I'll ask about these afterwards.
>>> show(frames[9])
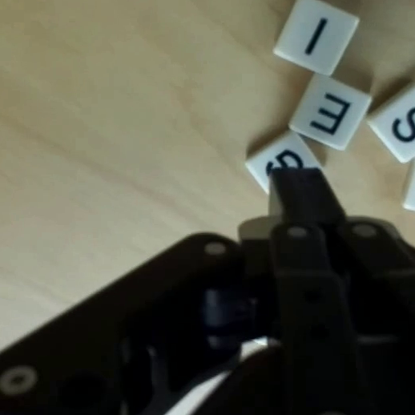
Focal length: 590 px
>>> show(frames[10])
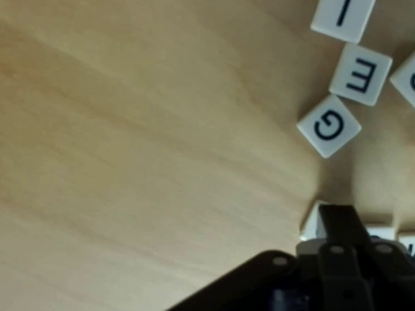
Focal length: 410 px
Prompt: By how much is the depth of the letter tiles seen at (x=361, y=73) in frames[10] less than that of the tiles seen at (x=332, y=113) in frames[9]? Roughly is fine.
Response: 2cm

